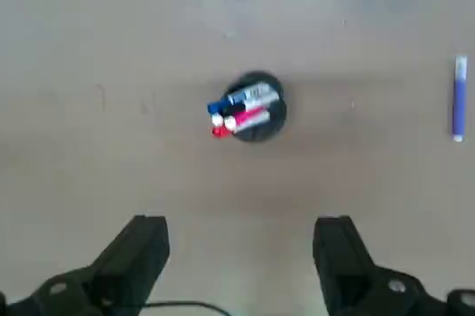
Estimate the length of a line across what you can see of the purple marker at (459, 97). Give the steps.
Real size ≈ 13.9 cm
Edge pixels: (457, 141), (461, 55)
Size in the image = √((461 - 457)² + (141 - 55)²) = 86 px
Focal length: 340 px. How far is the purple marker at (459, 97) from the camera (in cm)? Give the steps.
Distance = focal length × real size / size in the image = 340 × 13.9 / 86 = 55.0 cm
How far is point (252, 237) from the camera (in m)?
0.621
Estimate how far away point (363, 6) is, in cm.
50.9
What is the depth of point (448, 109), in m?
0.543
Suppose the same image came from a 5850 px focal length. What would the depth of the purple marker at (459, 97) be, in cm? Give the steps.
Distance = focal length × real size / size in the image = 5850 × 13.9 / 86 = 945.5 cm
